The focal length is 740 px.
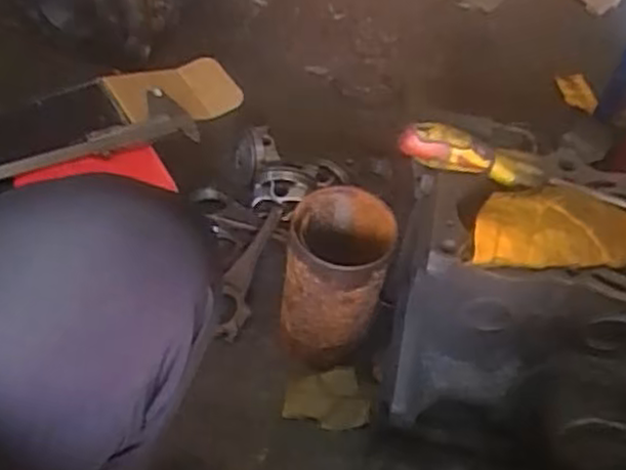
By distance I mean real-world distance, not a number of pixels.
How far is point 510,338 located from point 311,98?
1.894 feet

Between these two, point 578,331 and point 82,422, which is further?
point 578,331

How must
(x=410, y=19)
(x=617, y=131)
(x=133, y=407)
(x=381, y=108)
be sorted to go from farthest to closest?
(x=410, y=19), (x=381, y=108), (x=617, y=131), (x=133, y=407)

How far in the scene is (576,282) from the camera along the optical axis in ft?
1.86

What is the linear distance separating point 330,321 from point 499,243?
0.731 feet

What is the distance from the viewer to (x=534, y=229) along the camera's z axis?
1.814 ft

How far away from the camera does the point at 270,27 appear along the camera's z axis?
1.20 meters

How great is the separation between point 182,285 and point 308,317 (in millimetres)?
387

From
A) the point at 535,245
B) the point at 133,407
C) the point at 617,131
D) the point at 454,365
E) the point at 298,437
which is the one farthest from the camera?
the point at 617,131

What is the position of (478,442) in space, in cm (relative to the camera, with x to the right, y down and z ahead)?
(15.5, 19.5, 69.2)

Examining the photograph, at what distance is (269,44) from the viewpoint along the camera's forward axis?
1.17m

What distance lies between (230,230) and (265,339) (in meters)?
0.15

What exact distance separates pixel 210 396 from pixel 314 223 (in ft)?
0.70

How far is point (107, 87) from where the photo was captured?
0.84 meters

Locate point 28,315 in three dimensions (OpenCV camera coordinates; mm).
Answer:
(-133, 38, 334)

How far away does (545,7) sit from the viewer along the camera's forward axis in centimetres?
123.4

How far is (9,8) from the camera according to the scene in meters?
1.14

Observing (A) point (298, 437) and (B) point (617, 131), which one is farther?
(B) point (617, 131)

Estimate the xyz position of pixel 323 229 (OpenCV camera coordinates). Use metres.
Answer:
(0.010, -0.005, 0.745)

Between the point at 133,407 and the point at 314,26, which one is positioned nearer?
the point at 133,407

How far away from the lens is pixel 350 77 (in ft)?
3.68

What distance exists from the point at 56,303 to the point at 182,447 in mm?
432

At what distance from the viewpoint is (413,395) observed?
622 mm
